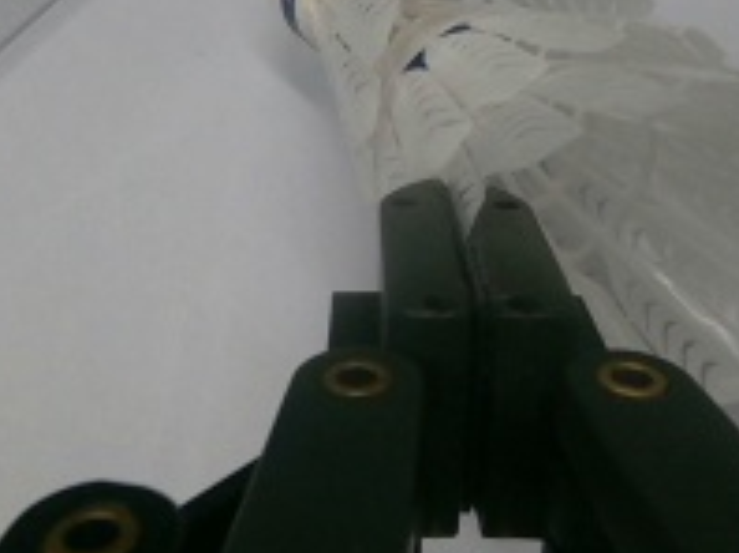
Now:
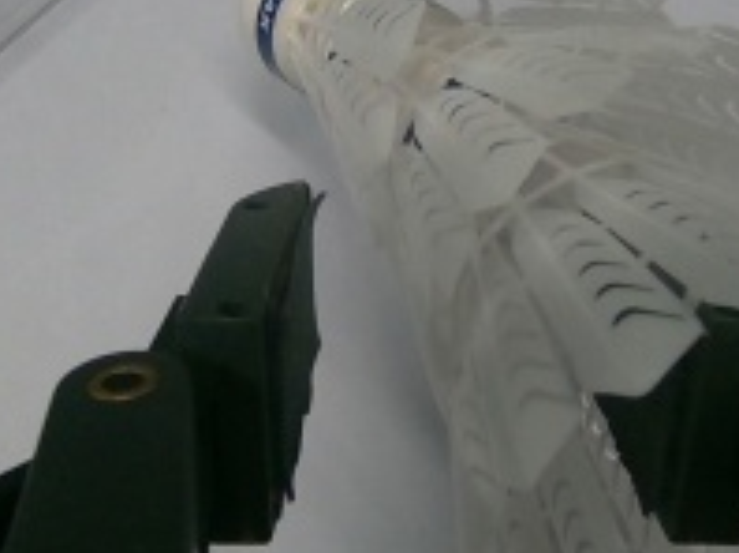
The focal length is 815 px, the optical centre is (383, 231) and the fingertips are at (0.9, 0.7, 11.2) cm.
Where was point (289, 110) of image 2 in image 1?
[308, 66]
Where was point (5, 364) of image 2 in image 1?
[65, 272]
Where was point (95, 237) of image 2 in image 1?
[140, 165]
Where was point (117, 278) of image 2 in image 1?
[158, 200]
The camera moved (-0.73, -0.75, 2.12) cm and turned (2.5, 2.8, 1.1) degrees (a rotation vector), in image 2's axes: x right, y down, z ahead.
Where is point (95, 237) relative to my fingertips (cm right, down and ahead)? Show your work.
Same point in image 1: (140, 165)
Lens distortion: small
With the camera's turn undone = (140, 165) rotated by (-2.5, -2.8, -1.1) degrees = (96, 205)
Parallax in y = 205 - 237 = -32 px
Pixels from centre = 205 - 231 = -26 px
Depth = (focal length * move down - pixels from centre * move ahead) / parallax = (815 * (-0.75) - (-26) * 2.12) / (-32) = (-611.25 - (-55.12)) / (-32) = -556.13 / (-32) = 17.4 cm
Right of the camera = (x - centre x) * depth / focal length = (95 - 383) * 17.4 / 815 = -6.1 cm
Down from the camera = (y - centre y) * depth / focal length = (237 - 231) * 17.4 / 815 = 0.1 cm
From the fingertips = (right, down, depth) - fingertips = (-6.1, 0.1, 17.4) - (0.9, 0.7, 11.2) = (-7.0, -0.6, 6.2) cm
Between the fingers? no
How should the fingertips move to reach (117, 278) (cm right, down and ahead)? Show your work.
Same point in image 1: (158, 200)
Lens distortion: small
With the camera's turn undone = (158, 200) rotated by (-2.5, -2.8, -1.1) degrees = (114, 240)
Parallax in y = 240 - 278 = -38 px
Pixels from centre = 240 - 231 = 9 px
Depth = (focal length * move down - pixels from centre * move ahead) / parallax = (815 * (-0.75) - 9 * 2.12) / (-38) = (-611.25 - 19.08) / (-38) = -630.33 / (-38) = 16.6 cm
Right of the camera = (x - centre x) * depth / focal length = (117 - 383) * 16.6 / 815 = -5.4 cm
Down from the camera = (y - centre y) * depth / focal length = (278 - 231) * 16.6 / 815 = 1.0 cm
From the fingertips = (right, down, depth) - fingertips = (-5.4, 1.0, 16.6) - (0.9, 0.7, 11.2) = (-6.3, 0.3, 5.4) cm
Between the fingers? no
